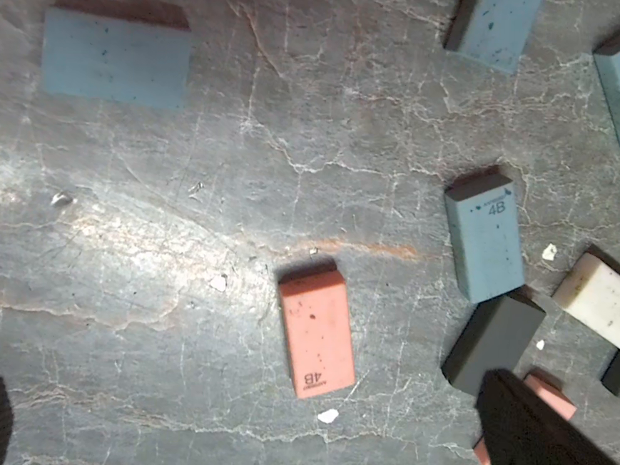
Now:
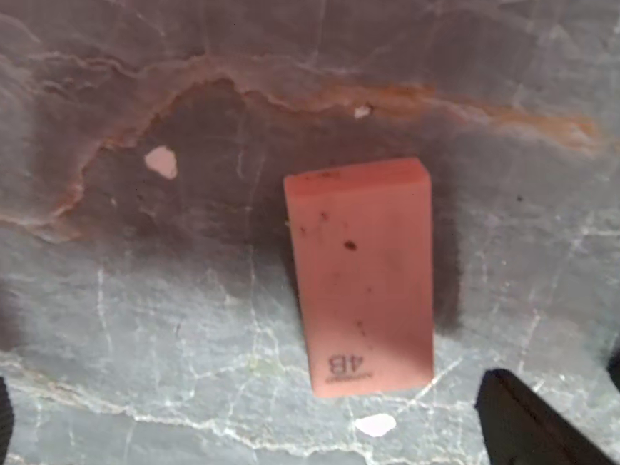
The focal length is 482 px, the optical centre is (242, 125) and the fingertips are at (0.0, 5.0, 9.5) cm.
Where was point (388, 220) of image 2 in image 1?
[329, 302]
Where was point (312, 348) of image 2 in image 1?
[294, 372]
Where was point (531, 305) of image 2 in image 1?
[399, 337]
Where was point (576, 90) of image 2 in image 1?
[404, 234]
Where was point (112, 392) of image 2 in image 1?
[183, 416]
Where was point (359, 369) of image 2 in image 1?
[320, 380]
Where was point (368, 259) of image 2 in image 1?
[321, 322]
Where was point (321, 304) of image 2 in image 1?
[299, 347]
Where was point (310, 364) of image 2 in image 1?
[293, 382]
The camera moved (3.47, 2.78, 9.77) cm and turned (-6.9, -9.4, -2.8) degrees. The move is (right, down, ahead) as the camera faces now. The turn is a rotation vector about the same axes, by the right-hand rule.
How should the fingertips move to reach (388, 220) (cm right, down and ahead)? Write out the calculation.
Match in image 1: (329, 302)
Lens distortion: small, but non-square pixels can throw off triangulation
Depth by eye: about 8.4 cm
Right of the camera = (x - centre x) * depth / focal length = (388 - 242) * 8.4 / 482 = 2.5 cm
Down from the camera = (y - centre y) * depth / focal length = (220 - 125) * 8.4 / 482 = 1.7 cm
From the fingertips = (right, down, depth) - fingertips = (2.5, 1.7, 8.4) - (0.0, 5.0, 9.5) = (2.5, -3.3, -1.1) cm
Between the fingers? no
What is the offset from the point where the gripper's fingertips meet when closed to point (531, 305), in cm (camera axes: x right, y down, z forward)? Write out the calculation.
Match in image 1: (399, 337)
Lens distortion: small
Corrected for the turn = (399, 337) rotated by (6.9, 9.4, 2.8) degrees = (473, 292)
Disparity in x = 473 - 531 = -58 px
Pixels from centre = 473 - 242 = 231 px
Depth = (focal length * move right - pixels from centre * move ahead) / disparity = (482 * 3.47 - 231 * 9.77) / (-58) = (1672.54 - 2256.87) / (-58) = -584.33 / (-58) = 10.1 cm
Right of the camera: about 6.0 cm
Down from the camera: about 3.6 cm
From the fingertips = (right, down, depth) - fingertips = (6.0, 3.6, 10.1) - (0.0, 5.0, 9.5) = (6.0, -1.4, 0.6) cm
Between the fingers? no
